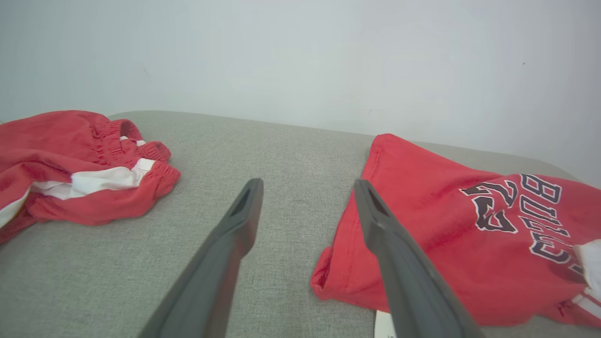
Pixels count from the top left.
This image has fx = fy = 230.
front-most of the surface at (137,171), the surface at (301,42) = The surface at (137,171)
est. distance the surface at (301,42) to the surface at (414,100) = 35 cm
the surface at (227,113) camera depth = 62 cm
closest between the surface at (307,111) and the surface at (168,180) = The surface at (168,180)
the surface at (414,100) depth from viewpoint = 63 cm
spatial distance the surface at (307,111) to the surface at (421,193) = 42 cm
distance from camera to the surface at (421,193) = 29 cm
